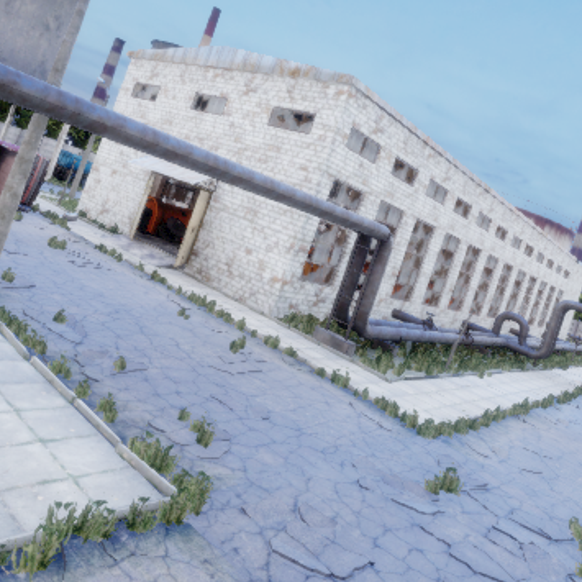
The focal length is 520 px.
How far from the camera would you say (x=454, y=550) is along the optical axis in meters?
9.65

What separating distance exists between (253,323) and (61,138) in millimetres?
38820

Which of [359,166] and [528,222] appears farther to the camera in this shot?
[528,222]

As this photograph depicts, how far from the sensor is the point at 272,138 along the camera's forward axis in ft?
82.2

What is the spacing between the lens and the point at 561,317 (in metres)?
35.5

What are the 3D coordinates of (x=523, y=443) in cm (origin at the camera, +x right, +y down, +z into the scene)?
(767, 483, 1766)

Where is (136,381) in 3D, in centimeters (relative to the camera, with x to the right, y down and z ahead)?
(-331, 184, 1224)

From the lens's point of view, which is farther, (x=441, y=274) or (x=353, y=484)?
(x=441, y=274)

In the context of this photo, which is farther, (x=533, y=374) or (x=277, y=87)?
(x=533, y=374)

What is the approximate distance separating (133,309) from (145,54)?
21.8 meters

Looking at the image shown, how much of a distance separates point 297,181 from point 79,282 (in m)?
10.2

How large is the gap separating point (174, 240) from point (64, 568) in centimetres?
2939

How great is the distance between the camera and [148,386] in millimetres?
12193

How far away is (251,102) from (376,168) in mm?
7327

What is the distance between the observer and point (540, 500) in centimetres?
1325

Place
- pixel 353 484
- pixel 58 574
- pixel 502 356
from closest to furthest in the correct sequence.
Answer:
pixel 58 574 → pixel 353 484 → pixel 502 356

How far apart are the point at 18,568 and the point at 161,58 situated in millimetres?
30739

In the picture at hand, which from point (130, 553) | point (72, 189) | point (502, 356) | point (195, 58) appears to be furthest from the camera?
point (72, 189)

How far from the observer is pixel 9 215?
1441 centimetres

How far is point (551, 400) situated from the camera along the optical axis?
2549 cm

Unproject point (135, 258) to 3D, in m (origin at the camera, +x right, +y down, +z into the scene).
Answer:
(-7.67, -1.86, 26.89)

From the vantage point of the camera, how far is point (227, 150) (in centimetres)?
2700

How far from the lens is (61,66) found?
45.3 ft
